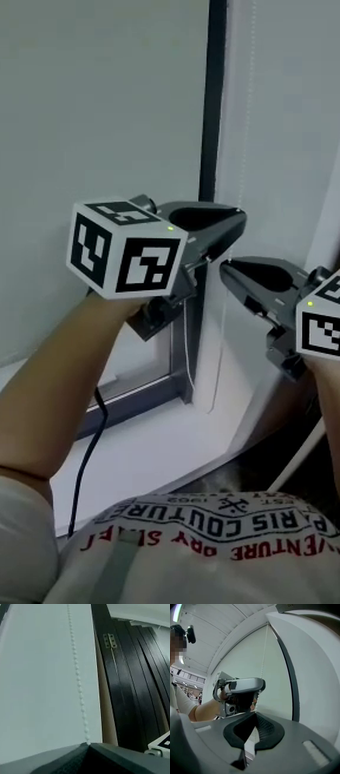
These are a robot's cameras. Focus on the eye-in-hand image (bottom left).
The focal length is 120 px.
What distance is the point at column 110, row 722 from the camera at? The point at column 110, row 722 sits about 291 mm away.
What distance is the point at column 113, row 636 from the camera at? The point at column 113, row 636 sits about 334 mm away.
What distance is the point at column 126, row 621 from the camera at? The point at column 126, row 621 sits about 516 mm away.
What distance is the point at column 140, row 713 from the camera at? The point at column 140, row 713 sits about 398 mm away.
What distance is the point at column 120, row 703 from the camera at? The point at column 120, row 703 sits about 294 mm away.
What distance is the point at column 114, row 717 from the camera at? The point at column 114, row 717 sits about 283 mm away.
